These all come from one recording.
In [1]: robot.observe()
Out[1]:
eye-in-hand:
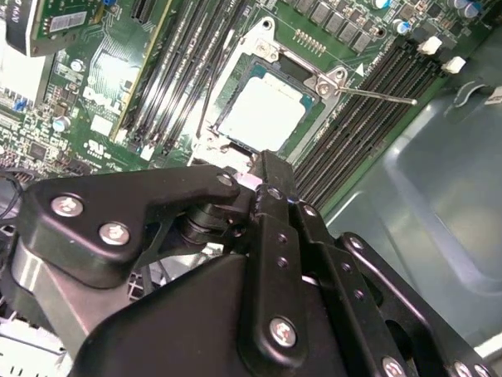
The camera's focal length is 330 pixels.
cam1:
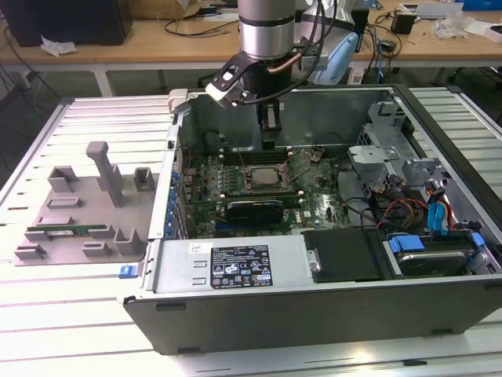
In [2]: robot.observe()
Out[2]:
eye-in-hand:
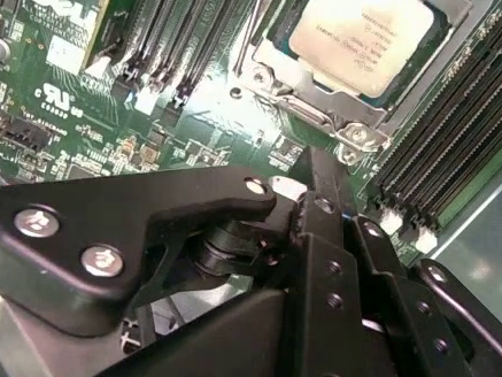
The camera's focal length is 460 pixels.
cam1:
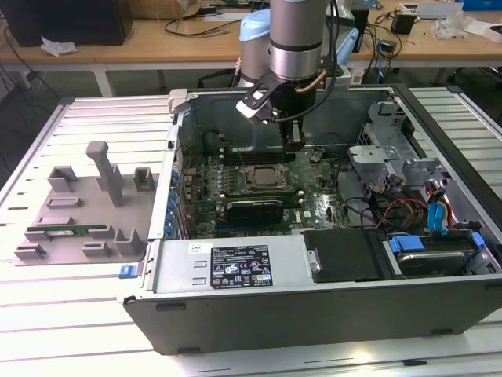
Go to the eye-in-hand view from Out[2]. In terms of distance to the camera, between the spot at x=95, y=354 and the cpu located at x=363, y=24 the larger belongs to the cpu located at x=363, y=24.
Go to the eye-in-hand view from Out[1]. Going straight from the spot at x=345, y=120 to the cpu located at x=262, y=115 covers 2.3 inches.
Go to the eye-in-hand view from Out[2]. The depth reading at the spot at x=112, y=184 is 3.6 inches.
